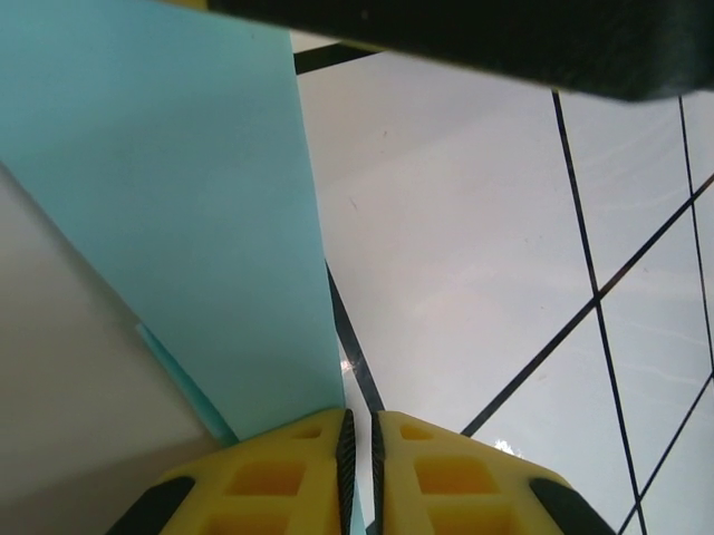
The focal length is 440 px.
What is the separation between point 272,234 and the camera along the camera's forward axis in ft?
0.271

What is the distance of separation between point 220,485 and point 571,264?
130 millimetres

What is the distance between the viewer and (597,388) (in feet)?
0.532

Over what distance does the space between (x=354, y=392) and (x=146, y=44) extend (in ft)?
0.250

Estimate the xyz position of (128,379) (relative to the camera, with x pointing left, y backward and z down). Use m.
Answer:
(0.037, -0.071, 0.018)

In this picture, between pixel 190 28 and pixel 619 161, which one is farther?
pixel 619 161

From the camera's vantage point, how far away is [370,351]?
0.100m

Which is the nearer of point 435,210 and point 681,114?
point 435,210

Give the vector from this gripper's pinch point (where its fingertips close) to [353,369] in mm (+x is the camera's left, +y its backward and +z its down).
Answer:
(2, -3, -12)

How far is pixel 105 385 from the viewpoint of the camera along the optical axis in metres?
0.069

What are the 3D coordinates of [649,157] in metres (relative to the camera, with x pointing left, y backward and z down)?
(-0.122, -0.180, -0.046)

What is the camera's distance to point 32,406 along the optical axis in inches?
2.51

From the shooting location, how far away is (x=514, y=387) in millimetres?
132

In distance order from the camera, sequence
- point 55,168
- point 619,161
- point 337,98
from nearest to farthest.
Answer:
point 55,168
point 337,98
point 619,161

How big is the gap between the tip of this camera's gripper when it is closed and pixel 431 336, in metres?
0.030

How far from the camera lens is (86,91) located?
6.4cm

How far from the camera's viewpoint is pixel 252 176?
0.079 meters

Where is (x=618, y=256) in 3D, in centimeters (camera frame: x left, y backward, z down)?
(-10.1, -16.8, -0.5)

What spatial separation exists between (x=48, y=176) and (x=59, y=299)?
1.8 cm

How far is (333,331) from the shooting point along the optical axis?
92 mm

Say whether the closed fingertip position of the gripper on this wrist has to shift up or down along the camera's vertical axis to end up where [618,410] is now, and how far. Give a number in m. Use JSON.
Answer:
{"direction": "down", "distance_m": 0.022}

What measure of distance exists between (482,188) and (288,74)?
0.200 feet

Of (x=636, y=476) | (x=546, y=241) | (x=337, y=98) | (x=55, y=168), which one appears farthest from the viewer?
(x=636, y=476)

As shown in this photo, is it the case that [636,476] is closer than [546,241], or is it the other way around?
[546,241]

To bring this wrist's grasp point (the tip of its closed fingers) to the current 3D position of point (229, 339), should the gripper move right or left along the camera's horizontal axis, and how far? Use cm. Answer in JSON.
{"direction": "left", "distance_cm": 2.4}

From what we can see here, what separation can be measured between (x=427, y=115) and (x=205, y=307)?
0.069 meters

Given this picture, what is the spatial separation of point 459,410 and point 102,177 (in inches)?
3.88
